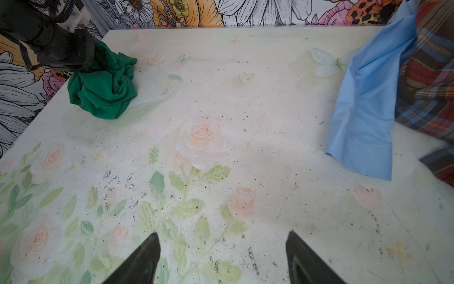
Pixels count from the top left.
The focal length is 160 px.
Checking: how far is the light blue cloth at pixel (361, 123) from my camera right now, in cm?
25.9

